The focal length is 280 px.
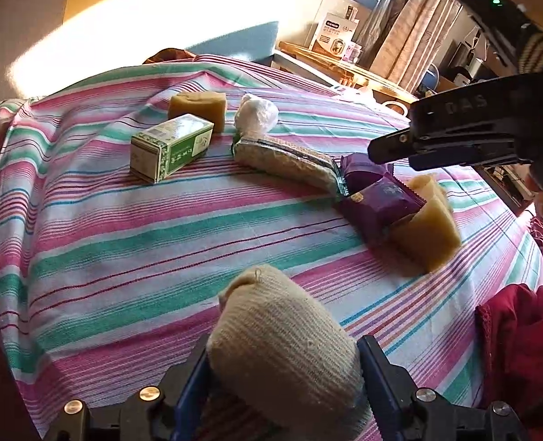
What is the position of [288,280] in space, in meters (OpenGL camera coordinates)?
(0.007, -0.024, -0.107)

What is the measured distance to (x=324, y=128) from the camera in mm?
385

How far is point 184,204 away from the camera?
7.30 inches

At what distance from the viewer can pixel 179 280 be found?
140mm

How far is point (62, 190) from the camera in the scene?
0.514 feet

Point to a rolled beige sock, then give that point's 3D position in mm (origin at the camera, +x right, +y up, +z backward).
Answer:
(284, 348), at (4, -42, -84)

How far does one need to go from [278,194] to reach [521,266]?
41.2 centimetres

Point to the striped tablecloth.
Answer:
(131, 245)

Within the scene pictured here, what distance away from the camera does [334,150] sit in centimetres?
33.8

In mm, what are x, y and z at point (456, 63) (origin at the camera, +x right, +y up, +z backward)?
(1627, 1546, -1805)

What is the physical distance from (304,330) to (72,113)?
354 mm

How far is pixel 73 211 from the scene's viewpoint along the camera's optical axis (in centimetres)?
15.1

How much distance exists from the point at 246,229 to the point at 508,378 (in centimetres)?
22.2

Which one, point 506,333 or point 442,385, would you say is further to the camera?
point 506,333

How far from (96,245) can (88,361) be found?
0.228 feet

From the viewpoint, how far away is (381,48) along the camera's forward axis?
1302mm

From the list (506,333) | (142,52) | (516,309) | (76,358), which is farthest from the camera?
(142,52)

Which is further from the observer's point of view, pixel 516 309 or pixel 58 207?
pixel 516 309

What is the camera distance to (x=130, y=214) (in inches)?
6.50

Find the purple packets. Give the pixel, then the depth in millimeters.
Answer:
(378, 200), 209 millimeters
